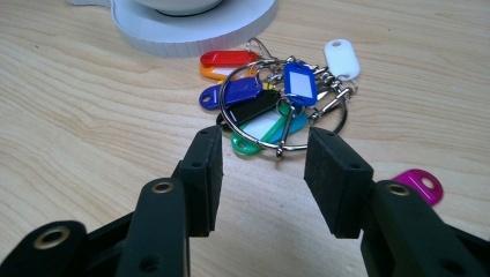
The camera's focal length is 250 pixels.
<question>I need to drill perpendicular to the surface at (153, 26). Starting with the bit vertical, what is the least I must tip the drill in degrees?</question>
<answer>2</answer>
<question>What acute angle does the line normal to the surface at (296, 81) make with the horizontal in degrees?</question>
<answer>73</answer>
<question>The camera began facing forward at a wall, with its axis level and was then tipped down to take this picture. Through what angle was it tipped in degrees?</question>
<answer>56</answer>
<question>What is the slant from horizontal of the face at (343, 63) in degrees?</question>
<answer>8</answer>
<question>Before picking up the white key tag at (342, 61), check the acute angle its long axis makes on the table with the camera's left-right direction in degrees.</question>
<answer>89</answer>
